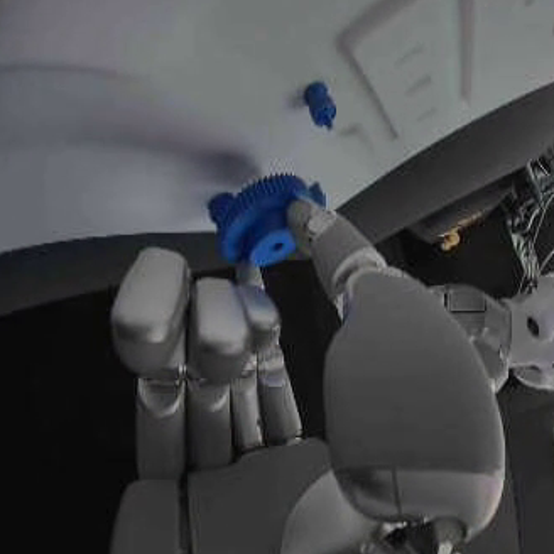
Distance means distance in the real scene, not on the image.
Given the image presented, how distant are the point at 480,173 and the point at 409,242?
2.565 metres

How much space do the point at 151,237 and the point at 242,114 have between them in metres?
0.128

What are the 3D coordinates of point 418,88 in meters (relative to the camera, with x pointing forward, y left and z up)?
(0.111, -0.086, 0.100)

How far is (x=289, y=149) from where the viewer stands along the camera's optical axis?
150 millimetres

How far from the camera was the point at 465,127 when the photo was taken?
176 mm

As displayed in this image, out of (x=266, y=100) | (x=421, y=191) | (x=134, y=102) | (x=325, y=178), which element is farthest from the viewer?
(x=421, y=191)

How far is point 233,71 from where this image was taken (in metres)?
0.086

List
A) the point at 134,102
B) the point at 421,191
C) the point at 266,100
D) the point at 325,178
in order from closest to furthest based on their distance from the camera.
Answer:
1. the point at 134,102
2. the point at 266,100
3. the point at 325,178
4. the point at 421,191

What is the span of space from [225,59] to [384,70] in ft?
0.265

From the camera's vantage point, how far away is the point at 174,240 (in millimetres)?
213

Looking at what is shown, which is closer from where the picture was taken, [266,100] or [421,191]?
[266,100]

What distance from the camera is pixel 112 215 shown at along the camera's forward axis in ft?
0.432

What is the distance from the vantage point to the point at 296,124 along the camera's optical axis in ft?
0.425

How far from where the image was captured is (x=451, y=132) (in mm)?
170

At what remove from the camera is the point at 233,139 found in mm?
124

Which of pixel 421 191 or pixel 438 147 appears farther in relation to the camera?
pixel 421 191

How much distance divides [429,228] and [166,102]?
1404mm

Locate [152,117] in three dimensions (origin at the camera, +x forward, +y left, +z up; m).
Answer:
(0.089, 0.058, 0.059)

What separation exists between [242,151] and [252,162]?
0.048ft

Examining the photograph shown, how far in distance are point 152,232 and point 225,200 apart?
67 mm

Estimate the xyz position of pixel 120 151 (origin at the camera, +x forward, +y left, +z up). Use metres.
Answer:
(0.095, 0.078, 0.052)

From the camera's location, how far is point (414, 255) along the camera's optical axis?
2504 mm

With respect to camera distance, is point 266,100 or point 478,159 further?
point 478,159
